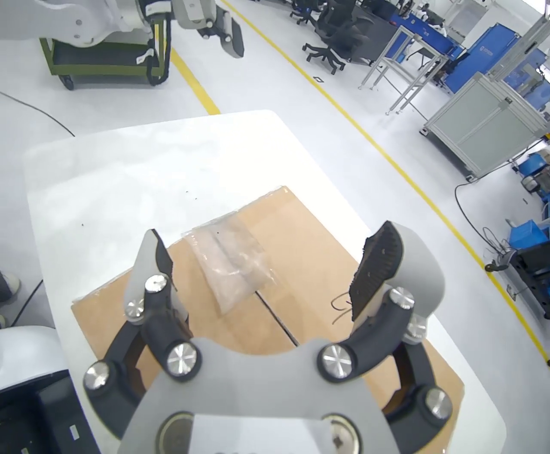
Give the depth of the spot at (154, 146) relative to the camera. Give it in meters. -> About 0.43 m.
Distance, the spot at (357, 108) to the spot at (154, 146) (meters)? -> About 2.63 m.
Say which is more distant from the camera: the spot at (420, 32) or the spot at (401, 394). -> The spot at (420, 32).
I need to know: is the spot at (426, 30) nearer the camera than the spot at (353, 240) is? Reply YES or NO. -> NO.
